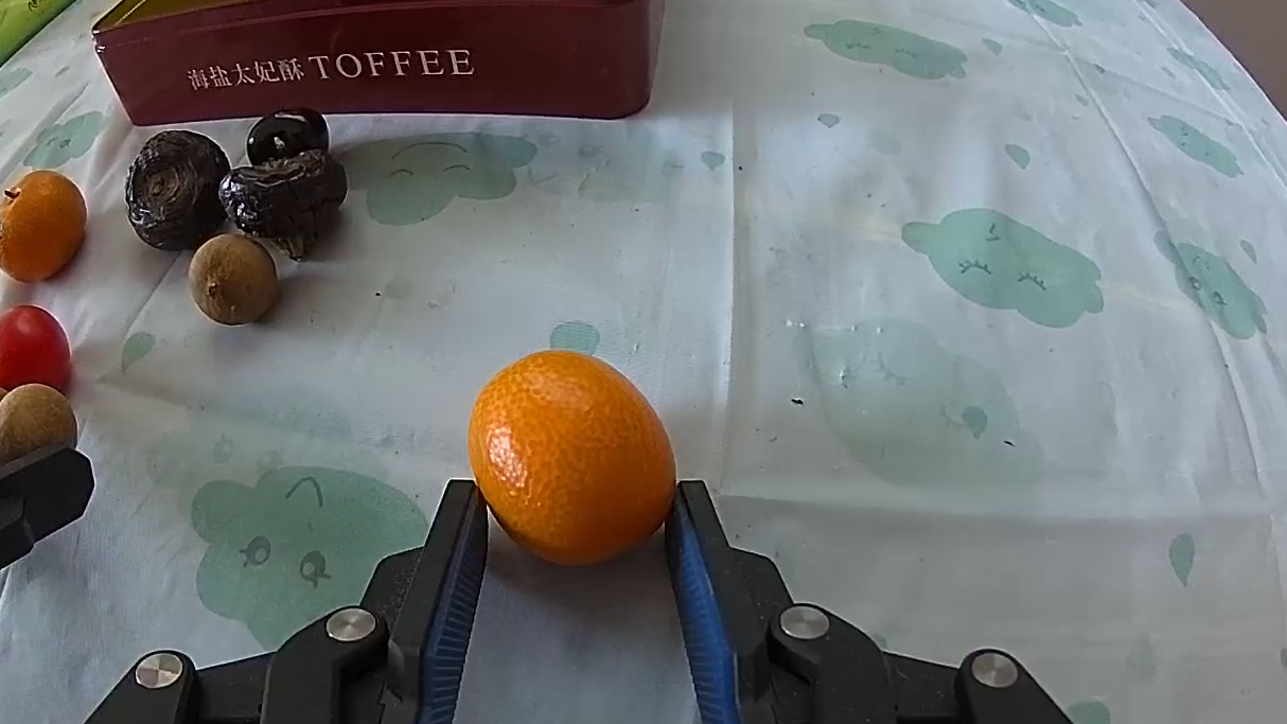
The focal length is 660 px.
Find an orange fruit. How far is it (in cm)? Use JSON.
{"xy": [568, 454], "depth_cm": 10.4}
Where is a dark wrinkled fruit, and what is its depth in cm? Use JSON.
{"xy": [174, 176], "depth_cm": 17.3}
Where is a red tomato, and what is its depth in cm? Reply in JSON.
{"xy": [27, 348], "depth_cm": 13.7}
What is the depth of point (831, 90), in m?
0.21
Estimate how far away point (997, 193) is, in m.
0.18
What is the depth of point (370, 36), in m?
0.19
